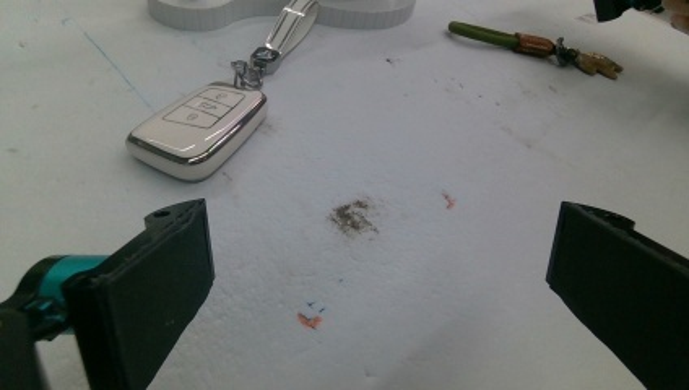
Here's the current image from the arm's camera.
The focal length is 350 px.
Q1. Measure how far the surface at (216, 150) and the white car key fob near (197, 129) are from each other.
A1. 1.5 cm

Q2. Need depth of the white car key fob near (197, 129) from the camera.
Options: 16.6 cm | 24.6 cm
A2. 16.6 cm

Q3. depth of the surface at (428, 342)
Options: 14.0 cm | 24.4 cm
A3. 14.0 cm

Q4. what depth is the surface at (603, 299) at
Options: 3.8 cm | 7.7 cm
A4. 7.7 cm

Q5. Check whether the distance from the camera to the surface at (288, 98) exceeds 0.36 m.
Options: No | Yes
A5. No

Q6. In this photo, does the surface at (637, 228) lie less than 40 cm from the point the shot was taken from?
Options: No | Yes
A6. Yes

